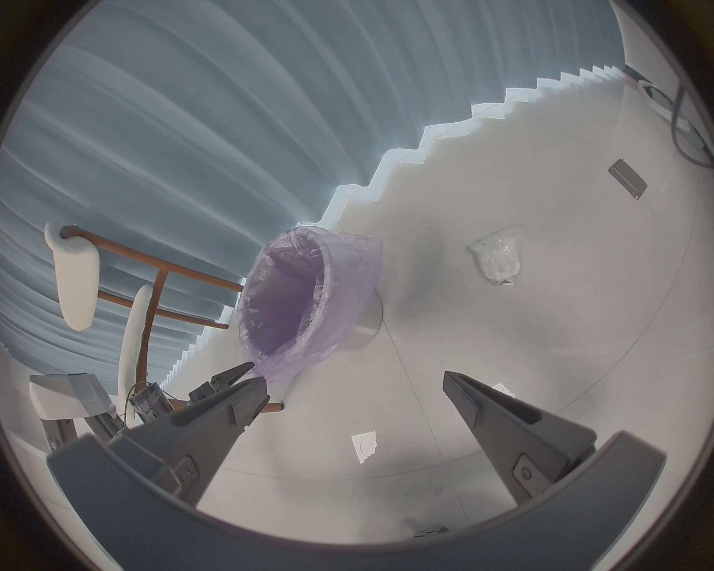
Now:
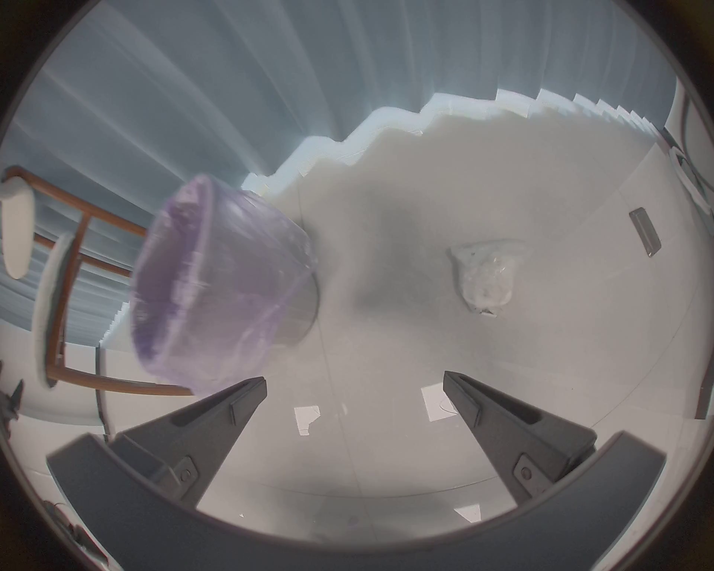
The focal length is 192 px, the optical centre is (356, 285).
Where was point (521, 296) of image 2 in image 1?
[530, 265]
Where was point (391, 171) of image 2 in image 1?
[410, 199]
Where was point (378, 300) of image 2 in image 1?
[425, 295]
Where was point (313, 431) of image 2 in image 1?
[394, 414]
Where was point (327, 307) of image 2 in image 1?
[387, 310]
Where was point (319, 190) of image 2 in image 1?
[358, 226]
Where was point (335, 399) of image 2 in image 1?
[408, 378]
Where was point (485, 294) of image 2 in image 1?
[501, 269]
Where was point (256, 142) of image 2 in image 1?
[302, 197]
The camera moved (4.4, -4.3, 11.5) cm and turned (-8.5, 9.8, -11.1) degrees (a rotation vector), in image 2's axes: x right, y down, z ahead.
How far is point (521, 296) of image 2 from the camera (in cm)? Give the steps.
In image 1: (530, 265)
Lens distortion: too large to triangulate
Depth by eye ≈ 24.3 cm
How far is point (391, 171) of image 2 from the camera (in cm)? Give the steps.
In image 1: (410, 199)
Lens distortion: too large to triangulate
Depth by eye ≈ 37.6 cm
